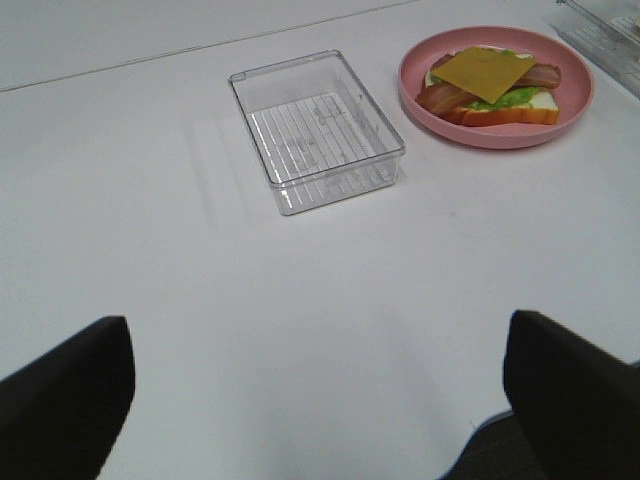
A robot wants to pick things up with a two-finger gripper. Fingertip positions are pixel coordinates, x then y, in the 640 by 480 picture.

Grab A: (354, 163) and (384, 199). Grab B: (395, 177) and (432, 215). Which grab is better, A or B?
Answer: A

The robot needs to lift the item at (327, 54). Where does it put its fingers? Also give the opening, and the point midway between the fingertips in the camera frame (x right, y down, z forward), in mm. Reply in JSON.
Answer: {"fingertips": [[352, 134], [394, 120]], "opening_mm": 50, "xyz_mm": [59, -96, 524]}

